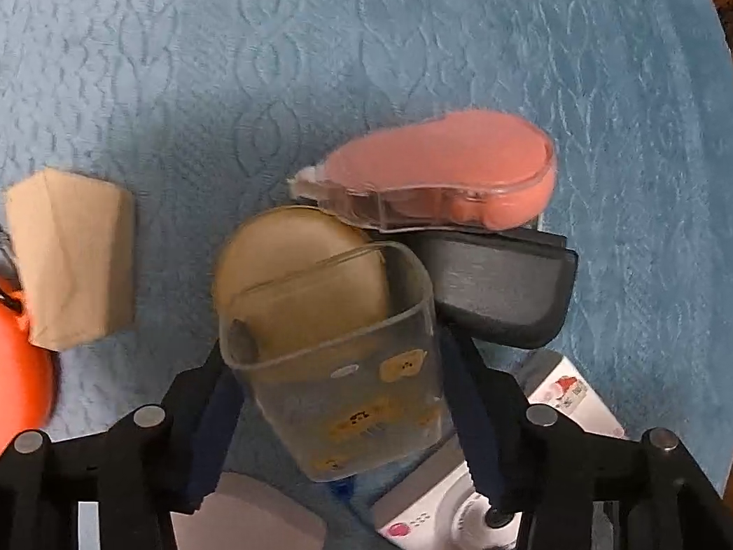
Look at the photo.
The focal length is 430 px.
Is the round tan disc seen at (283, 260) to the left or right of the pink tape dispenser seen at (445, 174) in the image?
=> left
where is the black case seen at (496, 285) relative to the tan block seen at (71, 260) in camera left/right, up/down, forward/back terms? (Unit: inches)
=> right: 5.2; down: 0.3; forward: 0.3
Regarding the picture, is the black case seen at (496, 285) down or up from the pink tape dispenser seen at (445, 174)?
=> down
